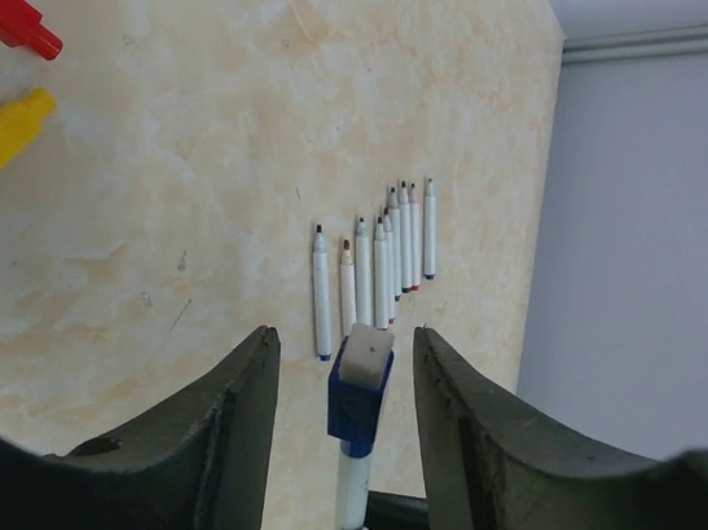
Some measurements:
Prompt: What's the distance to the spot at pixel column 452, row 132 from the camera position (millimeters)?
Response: Around 498 millimeters.

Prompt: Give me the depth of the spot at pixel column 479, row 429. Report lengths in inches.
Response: Depth: 3.2 inches.

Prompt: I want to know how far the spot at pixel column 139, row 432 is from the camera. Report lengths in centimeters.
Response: Somewhere near 7.9 centimeters.

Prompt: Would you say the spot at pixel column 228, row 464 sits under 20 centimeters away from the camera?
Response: yes

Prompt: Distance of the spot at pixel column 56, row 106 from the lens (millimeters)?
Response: It's roughly 195 millimeters from the lens.

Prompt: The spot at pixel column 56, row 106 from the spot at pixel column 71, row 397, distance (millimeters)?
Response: My estimate is 113 millimeters.

